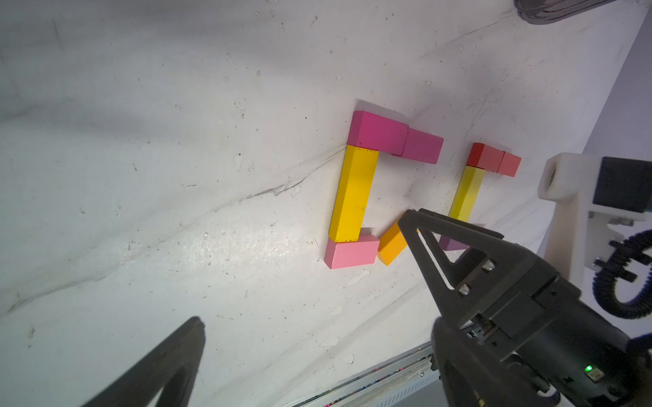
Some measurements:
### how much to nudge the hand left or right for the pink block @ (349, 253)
3.0 cm to the right

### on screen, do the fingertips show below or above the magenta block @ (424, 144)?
below

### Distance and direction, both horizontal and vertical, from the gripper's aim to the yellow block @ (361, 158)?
3.7 cm to the right; 2.5 cm up

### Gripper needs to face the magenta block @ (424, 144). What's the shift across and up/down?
10.9 cm to the right; 2.8 cm up

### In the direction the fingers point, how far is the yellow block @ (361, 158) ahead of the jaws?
around 14.1 cm

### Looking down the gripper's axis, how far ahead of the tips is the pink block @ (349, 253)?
around 12.7 cm

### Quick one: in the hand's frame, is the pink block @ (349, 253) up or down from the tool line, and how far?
6.5 cm down

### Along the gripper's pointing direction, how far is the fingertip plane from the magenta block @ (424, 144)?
around 17.7 cm

